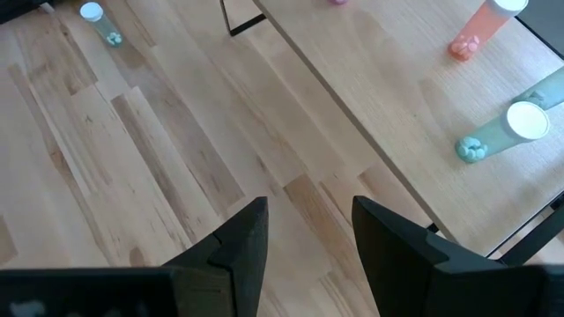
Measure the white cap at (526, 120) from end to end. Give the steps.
True span ≈ 2.6 cm
Opposite edges: (511, 105), (542, 136)
Span in the image = √((542 − 511)² + (136 − 105)²) = 44 px
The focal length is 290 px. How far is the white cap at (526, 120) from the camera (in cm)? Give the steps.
Depth = focal length × true span / span in the image = 290 × 2.6 / 44 = 17.1 cm
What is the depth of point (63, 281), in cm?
3.4
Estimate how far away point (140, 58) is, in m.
0.429
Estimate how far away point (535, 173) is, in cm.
23.3
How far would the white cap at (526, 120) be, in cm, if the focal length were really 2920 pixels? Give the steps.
Depth = focal length × true span / span in the image = 2920 × 2.6 / 44 = 172.5 cm
